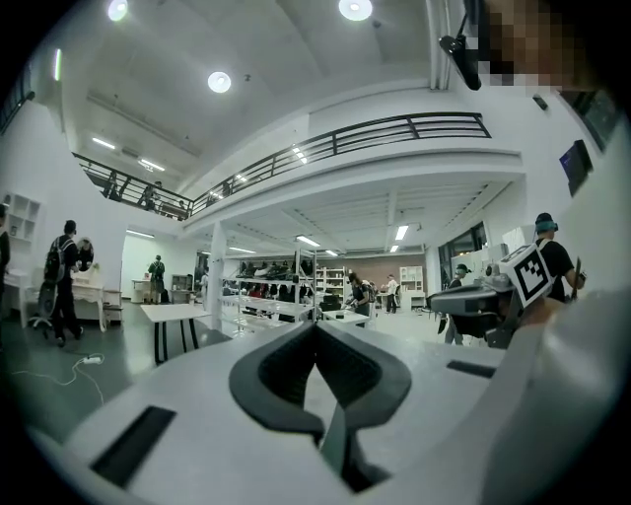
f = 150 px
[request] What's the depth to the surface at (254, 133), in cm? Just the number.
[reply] 332.9
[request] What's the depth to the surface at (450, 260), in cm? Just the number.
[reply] 425.9
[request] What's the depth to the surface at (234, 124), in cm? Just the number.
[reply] 338.4
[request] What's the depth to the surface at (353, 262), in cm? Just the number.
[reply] 683.3
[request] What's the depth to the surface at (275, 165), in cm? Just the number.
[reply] 280.3
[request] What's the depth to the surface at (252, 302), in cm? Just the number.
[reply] 249.8
